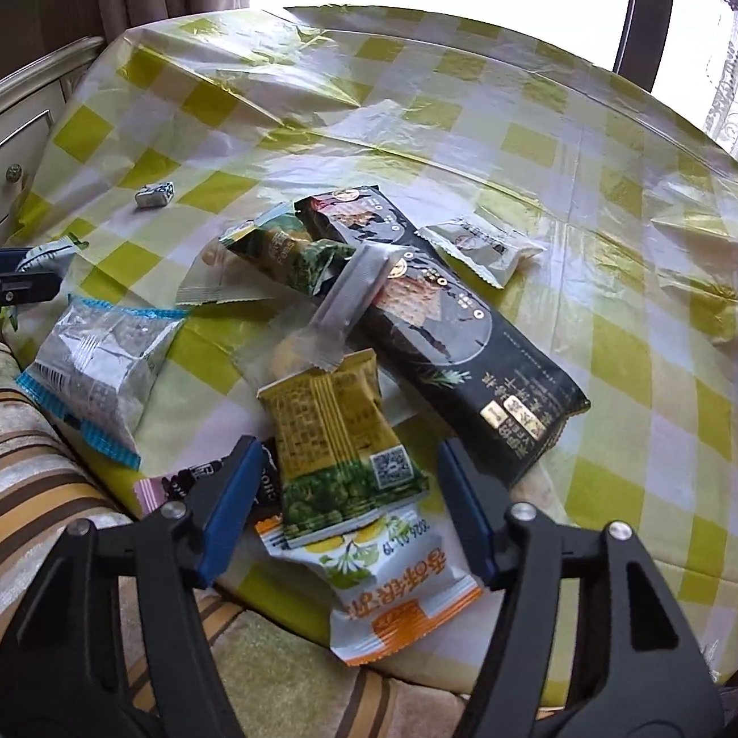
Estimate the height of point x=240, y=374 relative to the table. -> 0.0 centimetres
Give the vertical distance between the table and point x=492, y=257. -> 1.6 centimetres
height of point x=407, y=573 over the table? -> 2.8 centimetres
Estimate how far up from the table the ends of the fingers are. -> 1.9 centimetres
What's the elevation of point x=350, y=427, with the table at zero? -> 3.5 centimetres
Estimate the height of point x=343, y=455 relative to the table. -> 3.4 centimetres
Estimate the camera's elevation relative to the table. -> 14.8 centimetres
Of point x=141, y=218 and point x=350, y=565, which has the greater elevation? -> point x=350, y=565
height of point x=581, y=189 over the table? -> 1.7 centimetres
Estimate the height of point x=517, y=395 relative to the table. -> 3.0 centimetres
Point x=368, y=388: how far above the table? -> 3.4 centimetres
